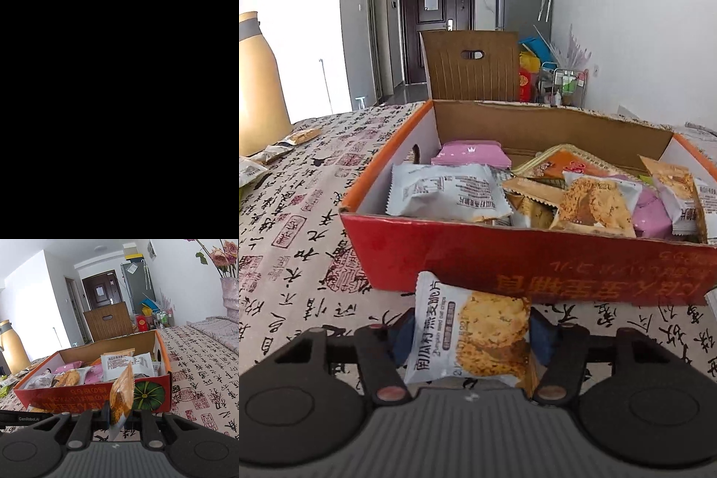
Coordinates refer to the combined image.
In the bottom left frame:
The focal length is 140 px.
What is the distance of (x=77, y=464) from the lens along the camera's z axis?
38 mm

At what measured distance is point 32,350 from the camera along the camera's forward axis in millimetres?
2798

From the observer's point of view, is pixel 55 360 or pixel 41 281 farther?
pixel 41 281

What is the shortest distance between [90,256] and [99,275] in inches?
31.51

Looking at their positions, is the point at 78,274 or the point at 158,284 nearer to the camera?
the point at 158,284

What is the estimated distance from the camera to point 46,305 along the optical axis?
2.393 m

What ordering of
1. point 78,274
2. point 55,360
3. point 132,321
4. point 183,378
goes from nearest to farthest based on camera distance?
point 183,378 → point 55,360 → point 132,321 → point 78,274

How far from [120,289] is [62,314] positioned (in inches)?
95.37

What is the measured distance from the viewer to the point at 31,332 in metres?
2.615

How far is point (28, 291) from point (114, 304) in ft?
7.893

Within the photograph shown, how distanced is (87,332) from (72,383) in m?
3.858

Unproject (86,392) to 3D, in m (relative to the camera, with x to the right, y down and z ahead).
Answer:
(-0.047, 0.048, 0.188)

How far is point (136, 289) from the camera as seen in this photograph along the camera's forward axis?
265.9cm

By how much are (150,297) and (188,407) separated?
2.934 meters

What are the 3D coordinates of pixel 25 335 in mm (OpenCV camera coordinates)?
(-2211, -598, 2648)

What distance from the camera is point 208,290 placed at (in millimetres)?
766

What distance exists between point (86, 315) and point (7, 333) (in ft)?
2.284

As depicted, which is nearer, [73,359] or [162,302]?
[73,359]

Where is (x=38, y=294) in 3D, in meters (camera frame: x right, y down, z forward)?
(-1.679, -1.397, 2.281)

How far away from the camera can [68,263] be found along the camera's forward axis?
3.201 metres

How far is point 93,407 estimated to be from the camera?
0.204 meters

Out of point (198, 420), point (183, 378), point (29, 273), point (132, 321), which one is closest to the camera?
point (198, 420)

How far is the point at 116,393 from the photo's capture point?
0.101 m
